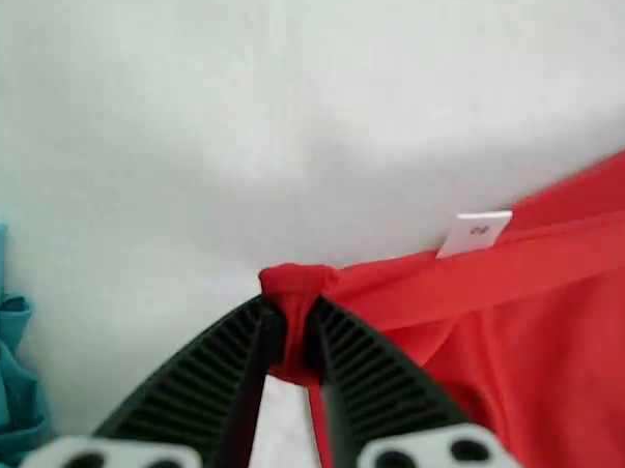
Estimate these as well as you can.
[request] In terms of distance from the camera, by what margin does the surface at column 481, row 60 exceed the red shirt located at column 294, row 288, in inches?
[reply] 1.3
[request] How far back from the lens is the teal cloth located at column 4, row 371, in inches?
[reply] 7.1
[request] Could you estimate how far the surface at column 371, row 381 is from the camera, in inches?
[reply] 3.6
[request] I want to know how far the surface at column 114, row 236 is from the camera. Report lengths in inches.
[reply] 7.3
[request] Camera distance of the surface at column 57, row 72, in inches?
[reply] 7.1
